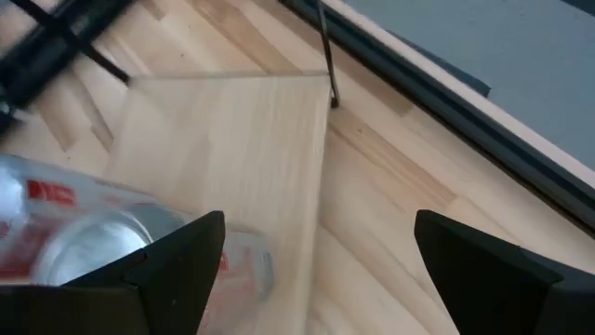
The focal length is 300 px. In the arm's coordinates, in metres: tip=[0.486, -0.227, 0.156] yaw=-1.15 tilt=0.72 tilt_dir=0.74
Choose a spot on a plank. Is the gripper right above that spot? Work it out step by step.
Plank: at (219, 140)
Spot straight below the gripper: (356, 246)
Offset right in the image ≈ -0.103 m
Offset up in the image ≈ 0.084 m
Image right, in the arm's axes = (cos(yaw), sin(yaw)) = (cos(-1.15), sin(-1.15)) = (0.408, -0.913)
Image up, in the arm's axes = (-sin(yaw), cos(yaw)) = (0.913, 0.408)
Move = offset right × image right + offset up × image up = -0.103 × (0.408, -0.913) + 0.084 × (0.913, 0.408) = (0.035, 0.128) m
New position = tip + move = (0.486, -0.227) + (0.035, 0.128) = (0.521, -0.099) m
Length of the move = √(0.035² + 0.128²) = 0.133 m
Lined up (within 0.02 m)? 0.133 ≥ 0.02, so no
